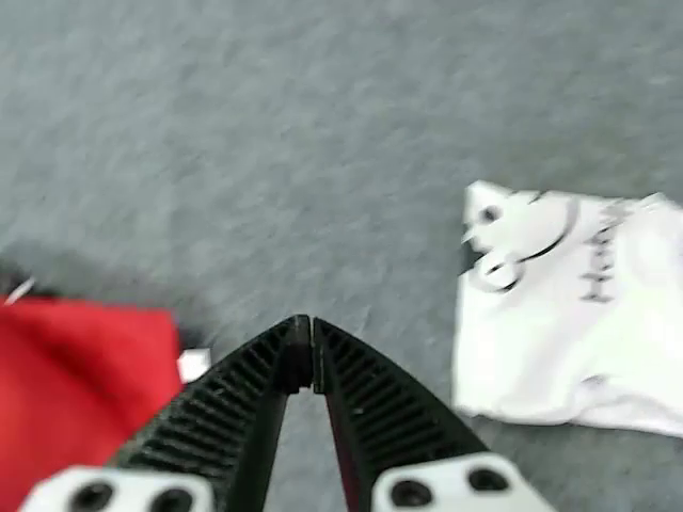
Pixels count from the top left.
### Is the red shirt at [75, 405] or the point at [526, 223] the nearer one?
The red shirt at [75, 405] is closer.

